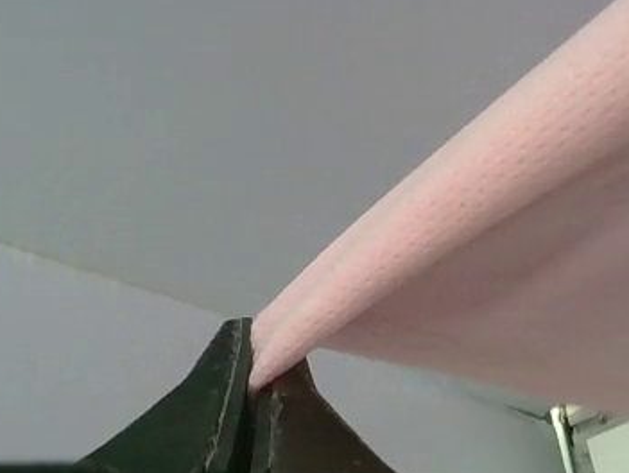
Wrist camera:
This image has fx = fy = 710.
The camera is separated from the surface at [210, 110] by thirty-six centimetres.
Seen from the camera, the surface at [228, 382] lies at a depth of eleven centimetres.
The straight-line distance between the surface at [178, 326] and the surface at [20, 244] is twelve centimetres.
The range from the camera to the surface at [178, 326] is forty-nine centimetres.
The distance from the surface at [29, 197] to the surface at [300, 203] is sixteen centimetres.
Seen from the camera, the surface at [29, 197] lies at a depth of forty-one centimetres.
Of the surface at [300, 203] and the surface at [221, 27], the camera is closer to the surface at [221, 27].
